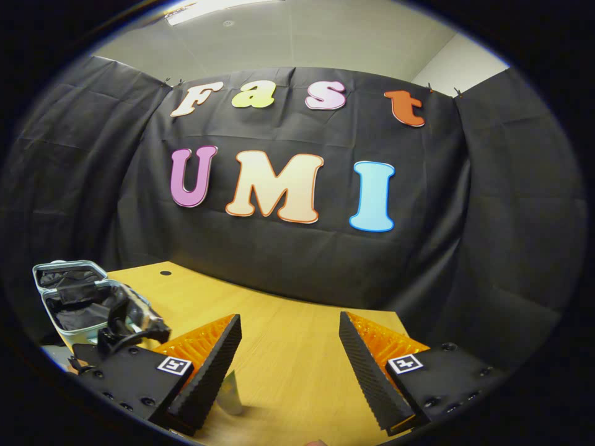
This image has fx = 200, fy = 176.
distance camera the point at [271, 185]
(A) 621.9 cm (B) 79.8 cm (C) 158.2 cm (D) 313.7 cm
(B)
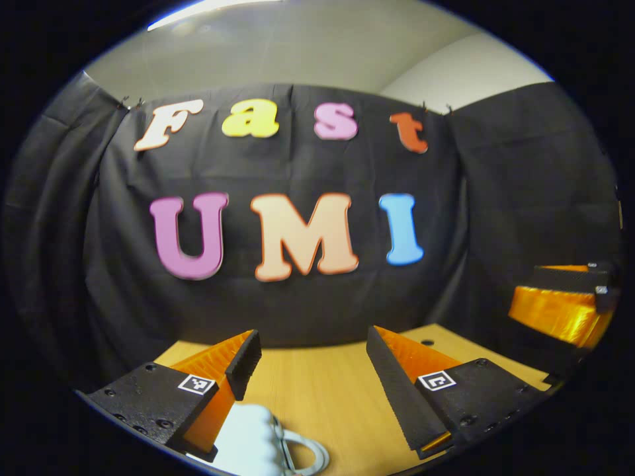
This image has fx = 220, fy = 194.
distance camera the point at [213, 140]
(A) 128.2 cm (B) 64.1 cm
(B)
